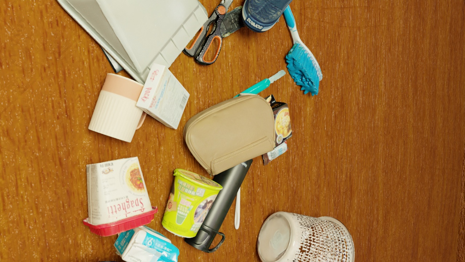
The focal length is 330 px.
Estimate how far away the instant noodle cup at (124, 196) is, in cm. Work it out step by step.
Edge pixels: (119, 158), (119, 232)
True span ≈ 13.7 cm
Apparent span = 232 - 158 = 74 px
Distance from the camera = focal length * true span / apparent span = 330 * 13.7 / 74 = 61.1 cm
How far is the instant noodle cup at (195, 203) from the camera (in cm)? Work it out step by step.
Edge pixels: (199, 174), (175, 234)
True span ≈ 14.1 cm
Apparent span = sqrt((199 - 175)^2 + (234 - 174)^2) = 65 px
Distance from the camera = focal length * true span / apparent span = 330 * 14.1 / 65 = 71.6 cm
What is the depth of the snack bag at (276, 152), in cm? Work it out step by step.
Edge pixels: (263, 160), (287, 146)
True span ≈ 8.0 cm
Apparent span = sqrt((287 - 263)^2 + (160 - 146)^2) = 28 px
Distance from the camera = focal length * true span / apparent span = 330 * 8.0 / 28 = 94.3 cm
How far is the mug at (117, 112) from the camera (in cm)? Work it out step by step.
Edge pixels: (131, 79), (111, 137)
True span ≈ 11.5 cm
Apparent span = sqrt((131 - 111)^2 + (137 - 79)^2) = 61 px
Distance from the camera = focal length * true span / apparent span = 330 * 11.5 / 61 = 62.2 cm
